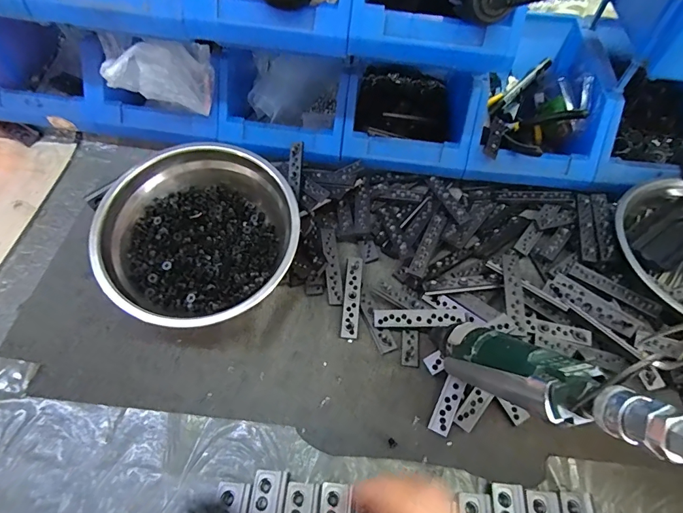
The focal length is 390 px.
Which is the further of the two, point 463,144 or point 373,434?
point 463,144

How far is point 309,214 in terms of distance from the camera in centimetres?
46.6

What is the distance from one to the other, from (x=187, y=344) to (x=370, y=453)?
7.93 inches

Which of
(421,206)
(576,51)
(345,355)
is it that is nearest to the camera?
(345,355)

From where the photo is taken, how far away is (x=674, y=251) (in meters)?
0.447

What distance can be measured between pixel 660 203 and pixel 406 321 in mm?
356

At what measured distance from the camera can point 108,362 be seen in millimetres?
377

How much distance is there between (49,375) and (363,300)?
309 mm

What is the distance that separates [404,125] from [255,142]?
19.6cm

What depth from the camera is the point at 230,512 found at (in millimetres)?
312

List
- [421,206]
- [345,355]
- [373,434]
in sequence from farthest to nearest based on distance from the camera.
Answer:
[421,206], [345,355], [373,434]

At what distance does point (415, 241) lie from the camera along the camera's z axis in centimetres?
44.4

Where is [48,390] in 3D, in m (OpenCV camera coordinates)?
(-0.271, 0.124, 0.365)

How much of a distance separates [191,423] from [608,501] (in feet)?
1.198

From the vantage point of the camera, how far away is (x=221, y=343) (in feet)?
1.277

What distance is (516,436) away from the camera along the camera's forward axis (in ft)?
1.176

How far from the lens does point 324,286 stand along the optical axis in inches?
16.74

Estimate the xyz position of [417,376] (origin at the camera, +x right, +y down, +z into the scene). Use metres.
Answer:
(0.073, 0.116, 0.381)

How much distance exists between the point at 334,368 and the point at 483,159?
302 millimetres

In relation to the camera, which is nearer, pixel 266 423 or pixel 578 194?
pixel 266 423

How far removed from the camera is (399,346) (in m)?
0.396

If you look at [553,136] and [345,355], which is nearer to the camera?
[345,355]

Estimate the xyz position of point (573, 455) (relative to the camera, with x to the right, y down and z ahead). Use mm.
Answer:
(206, 176, 350)
